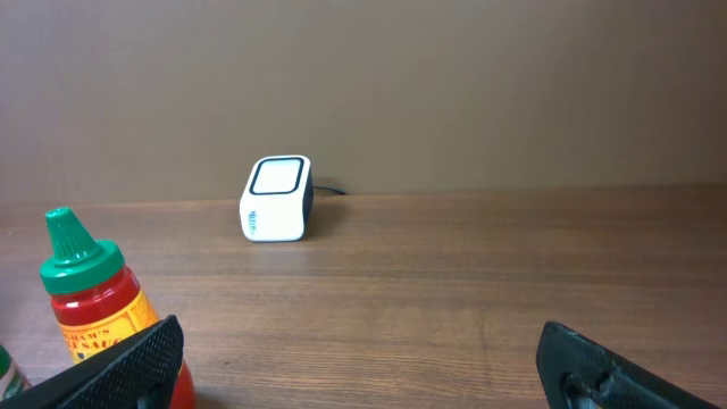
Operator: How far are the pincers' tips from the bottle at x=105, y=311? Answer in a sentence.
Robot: The distance from the fingertips to the bottle at x=105, y=311 is 0.190 m.
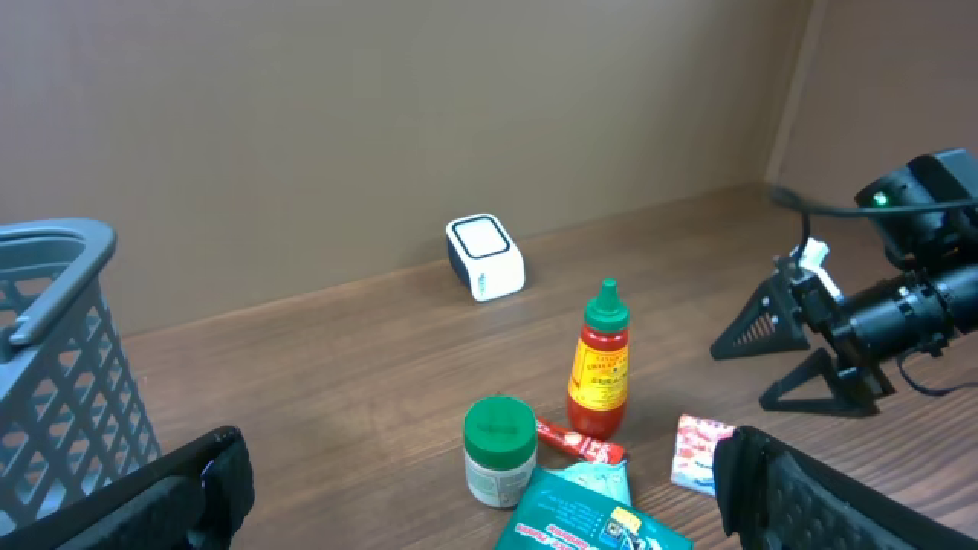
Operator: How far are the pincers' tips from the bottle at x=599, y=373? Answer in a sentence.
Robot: The distance from the fingertips to the bottle at x=599, y=373 is 0.395 m.
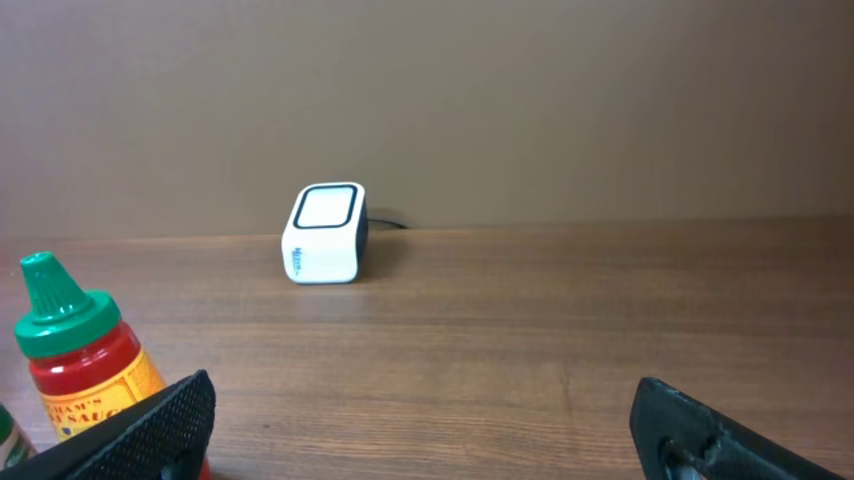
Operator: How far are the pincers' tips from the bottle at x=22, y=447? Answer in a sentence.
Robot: The distance from the fingertips to the bottle at x=22, y=447 is 0.307 m.
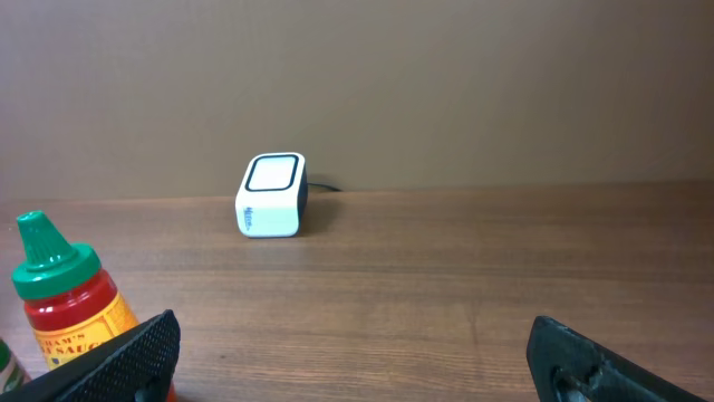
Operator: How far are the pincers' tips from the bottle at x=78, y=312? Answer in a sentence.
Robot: The distance from the fingertips to the bottle at x=78, y=312 is 0.192 m.
